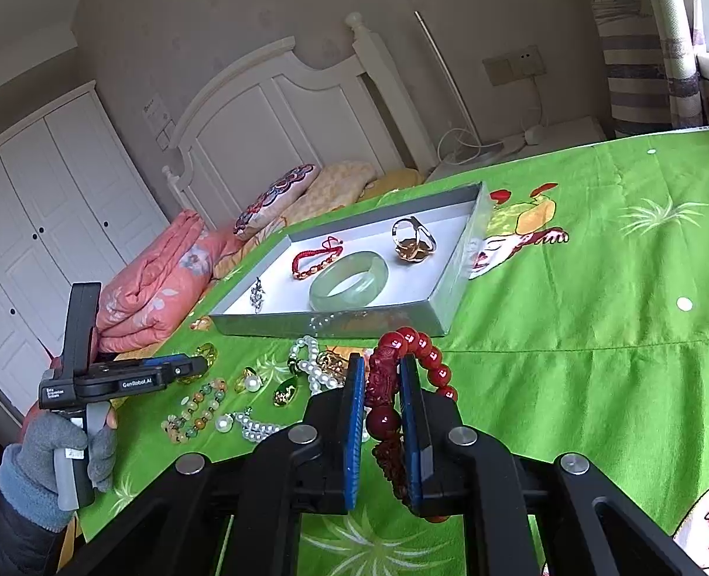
### Tell me the distance between the spot at (248, 248) and the spot at (595, 112). Answer in centimetres.
118.1

### What's the camera depth reading for the spot at (201, 192), in centimetres?
184.9

### Which has the lower depth value, the spot at (208, 72) or the spot at (567, 309)?
spot at (567, 309)

